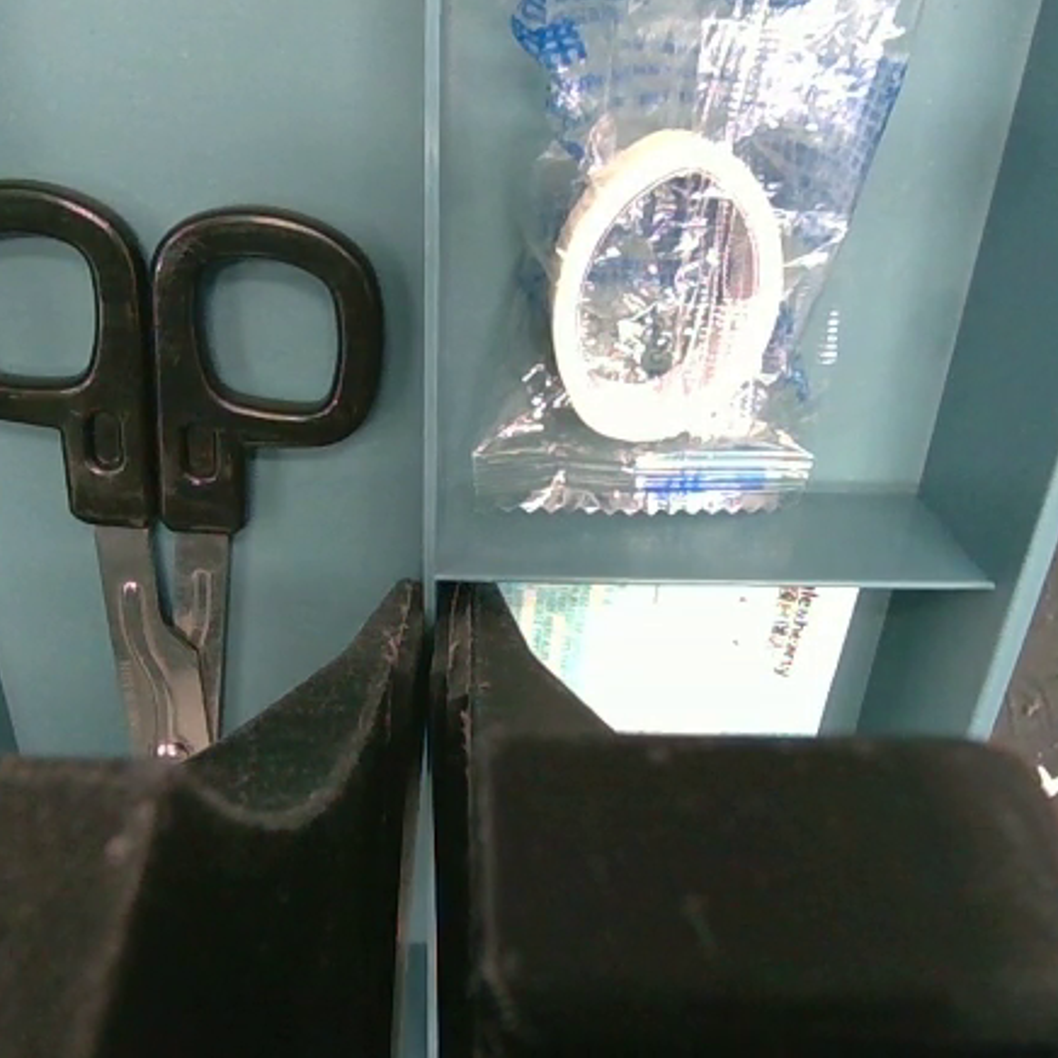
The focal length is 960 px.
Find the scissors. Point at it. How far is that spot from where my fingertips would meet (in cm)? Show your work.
Where the fingertips would meet: at (437, 597), depth: about 14.9 cm
Scissors: at (161, 438), depth: about 13.2 cm
Forward = object depth - fingertip depth = 13.2 - 14.9 = -1.7 cm
Right of the fingertips: about -3.7 cm
Down from the fingertips: about -2.4 cm
Straight-line distance = sqrt(forward^2 + right^2 + down^2) = sqrt((-1.7)^2 + (-3.7)^2 + (-2.4)^2) = 4.7 cm
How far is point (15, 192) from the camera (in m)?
0.117
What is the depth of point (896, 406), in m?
0.142
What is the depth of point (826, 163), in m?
0.126
